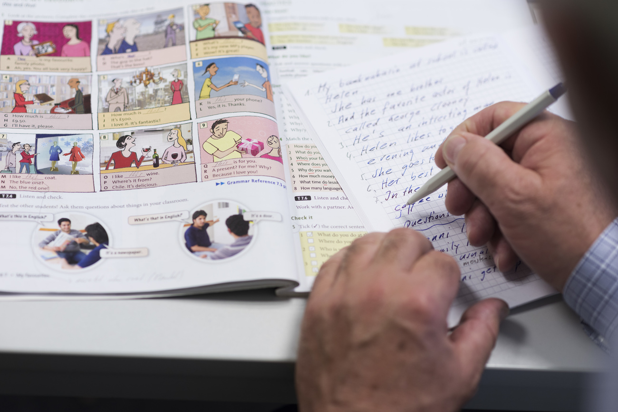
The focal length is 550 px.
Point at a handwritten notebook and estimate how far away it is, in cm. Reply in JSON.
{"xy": [407, 139], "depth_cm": 36.8}
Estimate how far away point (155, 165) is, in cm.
33.5
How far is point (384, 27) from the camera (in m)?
0.438
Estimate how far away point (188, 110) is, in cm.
35.6
